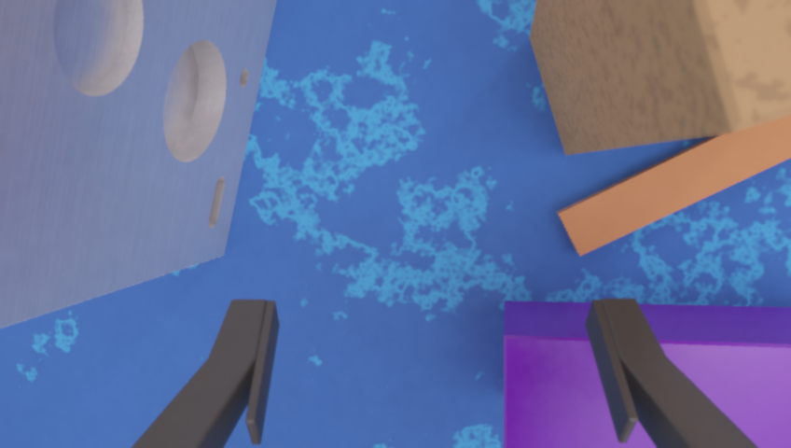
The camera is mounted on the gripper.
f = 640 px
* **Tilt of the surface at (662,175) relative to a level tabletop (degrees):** 0
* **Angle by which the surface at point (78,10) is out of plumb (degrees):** 0
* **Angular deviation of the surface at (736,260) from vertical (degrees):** 90
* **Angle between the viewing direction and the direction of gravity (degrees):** 11
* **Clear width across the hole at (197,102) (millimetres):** 37
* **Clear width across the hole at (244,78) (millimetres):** 7
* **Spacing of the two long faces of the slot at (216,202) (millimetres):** 7
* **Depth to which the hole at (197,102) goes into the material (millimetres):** 10
